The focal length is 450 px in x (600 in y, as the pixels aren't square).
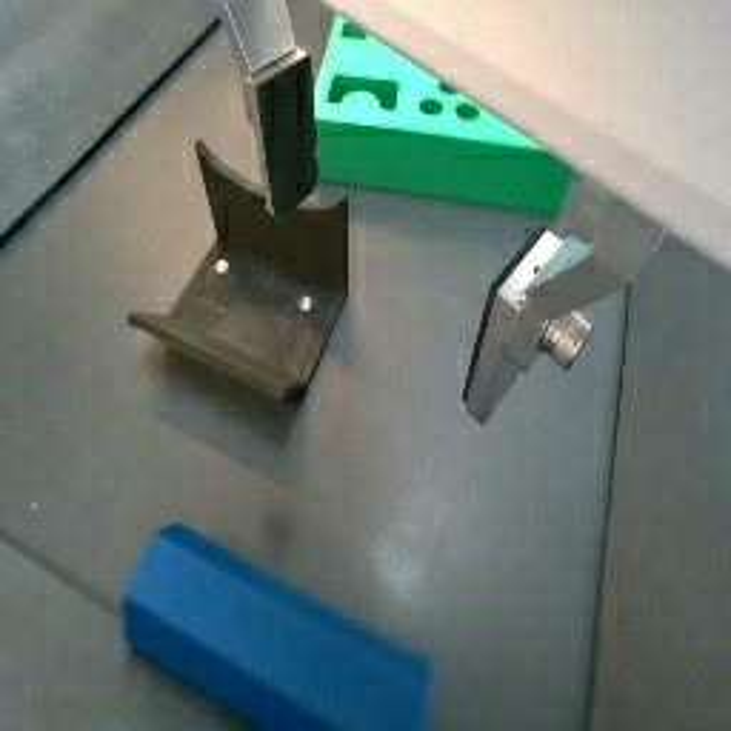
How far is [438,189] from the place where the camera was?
0.40m

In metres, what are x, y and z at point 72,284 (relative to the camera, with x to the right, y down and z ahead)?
(-0.232, -0.050, 0.360)

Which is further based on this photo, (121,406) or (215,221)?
(215,221)

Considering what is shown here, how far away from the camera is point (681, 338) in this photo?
11.63 inches

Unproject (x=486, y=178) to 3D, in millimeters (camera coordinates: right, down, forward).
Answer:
(113, -123, 388)

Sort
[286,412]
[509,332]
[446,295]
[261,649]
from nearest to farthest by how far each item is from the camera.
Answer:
[509,332] < [261,649] < [286,412] < [446,295]

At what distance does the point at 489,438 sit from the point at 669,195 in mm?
249

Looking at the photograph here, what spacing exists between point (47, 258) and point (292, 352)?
229mm

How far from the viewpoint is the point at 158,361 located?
0.33 metres

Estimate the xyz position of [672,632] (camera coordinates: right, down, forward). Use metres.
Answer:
(0.154, 0.098, 0.216)

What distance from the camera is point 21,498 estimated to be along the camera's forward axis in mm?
281

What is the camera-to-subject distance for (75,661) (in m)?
0.22

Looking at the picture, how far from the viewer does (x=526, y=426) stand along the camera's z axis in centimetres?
30.5

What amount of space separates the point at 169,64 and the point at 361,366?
36.9 centimetres

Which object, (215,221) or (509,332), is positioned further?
(215,221)

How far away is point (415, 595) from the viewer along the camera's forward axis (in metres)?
0.26

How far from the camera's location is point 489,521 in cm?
27.6

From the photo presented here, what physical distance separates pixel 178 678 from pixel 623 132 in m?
0.25

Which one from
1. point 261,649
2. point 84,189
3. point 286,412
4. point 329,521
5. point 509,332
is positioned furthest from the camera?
point 84,189

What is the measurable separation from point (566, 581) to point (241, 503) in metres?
0.20

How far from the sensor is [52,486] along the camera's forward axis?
28.5 centimetres

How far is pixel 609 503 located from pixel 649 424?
47 millimetres

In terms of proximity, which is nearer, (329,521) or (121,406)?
(329,521)
